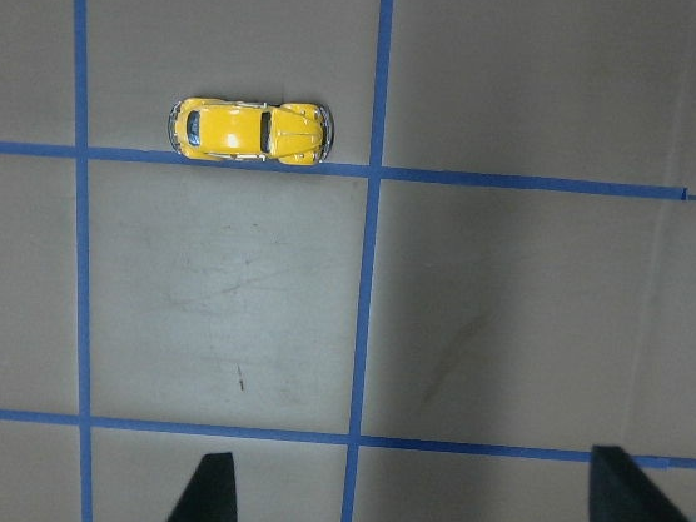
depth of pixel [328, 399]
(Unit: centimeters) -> Approx. 51.2 cm.
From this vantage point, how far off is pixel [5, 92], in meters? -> Approx. 0.470 m.
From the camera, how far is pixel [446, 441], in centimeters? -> Approx. 51.6 cm.
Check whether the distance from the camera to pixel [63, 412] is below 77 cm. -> Yes.
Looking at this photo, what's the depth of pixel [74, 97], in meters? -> Approx. 0.469 m.
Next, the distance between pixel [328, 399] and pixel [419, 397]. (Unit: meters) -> Approx. 0.080 m.
